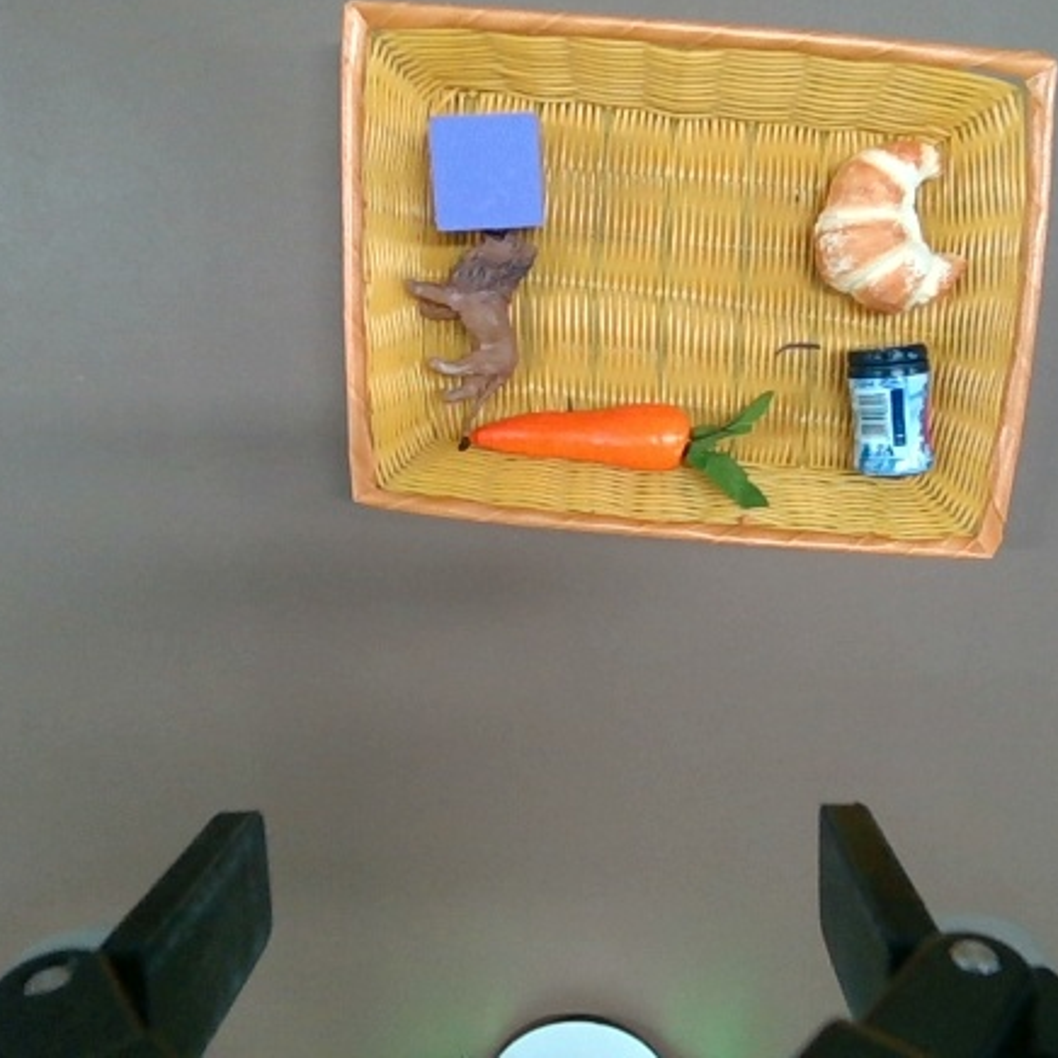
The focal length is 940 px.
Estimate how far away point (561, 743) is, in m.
0.652
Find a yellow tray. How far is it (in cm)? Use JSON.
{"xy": [1017, 306], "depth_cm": 54.2}
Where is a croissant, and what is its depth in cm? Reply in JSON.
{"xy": [884, 226], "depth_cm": 54.0}
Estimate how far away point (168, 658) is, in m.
0.645
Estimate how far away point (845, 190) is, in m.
0.548
